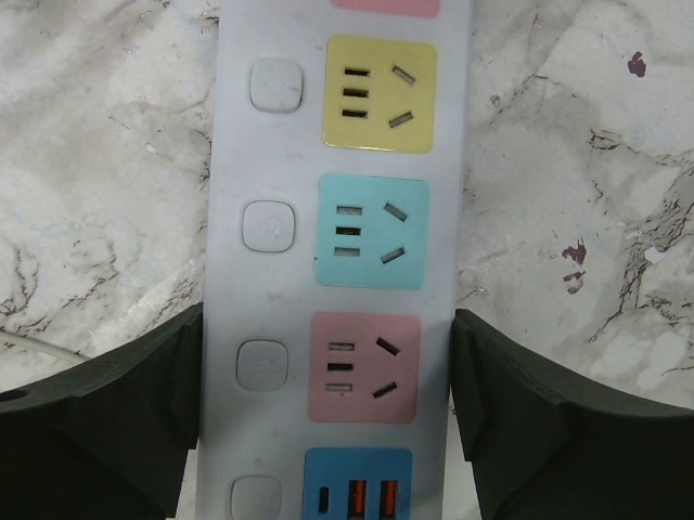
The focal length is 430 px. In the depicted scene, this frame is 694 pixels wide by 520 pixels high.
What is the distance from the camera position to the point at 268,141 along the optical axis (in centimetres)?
12.5

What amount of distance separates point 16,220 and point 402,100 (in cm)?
14.1

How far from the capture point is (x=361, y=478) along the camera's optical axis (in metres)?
0.13

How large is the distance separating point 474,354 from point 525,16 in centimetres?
13.4

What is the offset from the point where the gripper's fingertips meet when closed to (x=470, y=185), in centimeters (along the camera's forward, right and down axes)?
(1.5, 5.3, -5.0)

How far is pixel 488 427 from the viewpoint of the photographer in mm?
107

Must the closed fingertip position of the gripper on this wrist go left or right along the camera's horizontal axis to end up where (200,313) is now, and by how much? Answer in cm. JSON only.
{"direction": "left", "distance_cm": 4.2}

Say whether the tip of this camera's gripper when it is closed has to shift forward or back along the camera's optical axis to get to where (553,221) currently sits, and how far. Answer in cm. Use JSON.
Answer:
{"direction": "forward", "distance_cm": 1.8}

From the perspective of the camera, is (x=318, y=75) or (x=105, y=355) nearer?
(x=105, y=355)

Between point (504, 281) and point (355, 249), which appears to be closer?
point (355, 249)

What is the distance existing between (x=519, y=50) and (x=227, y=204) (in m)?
0.13

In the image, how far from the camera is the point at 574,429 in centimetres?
6.8

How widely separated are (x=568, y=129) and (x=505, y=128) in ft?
0.09

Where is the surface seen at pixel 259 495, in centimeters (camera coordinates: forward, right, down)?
(12.6, -2.7, 6.9)

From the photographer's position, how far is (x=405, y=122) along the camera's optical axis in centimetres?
12.8

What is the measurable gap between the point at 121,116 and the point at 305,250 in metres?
0.09

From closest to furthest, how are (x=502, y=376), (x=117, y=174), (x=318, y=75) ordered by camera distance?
(x=502, y=376) < (x=318, y=75) < (x=117, y=174)

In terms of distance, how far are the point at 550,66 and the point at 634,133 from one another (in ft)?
0.14

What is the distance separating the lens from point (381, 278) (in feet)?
0.42

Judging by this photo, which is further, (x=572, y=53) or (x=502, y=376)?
(x=572, y=53)

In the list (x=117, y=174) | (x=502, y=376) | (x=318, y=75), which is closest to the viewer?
(x=502, y=376)

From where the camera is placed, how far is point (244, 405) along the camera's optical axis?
0.13m

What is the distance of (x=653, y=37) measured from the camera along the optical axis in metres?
0.17

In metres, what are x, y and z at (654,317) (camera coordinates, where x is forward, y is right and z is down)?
(0.173, 0.125, 0.022)

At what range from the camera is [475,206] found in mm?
165

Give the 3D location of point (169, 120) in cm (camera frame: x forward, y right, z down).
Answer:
(15.3, -6.6, -5.3)

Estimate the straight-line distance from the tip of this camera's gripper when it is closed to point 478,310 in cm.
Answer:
5.9
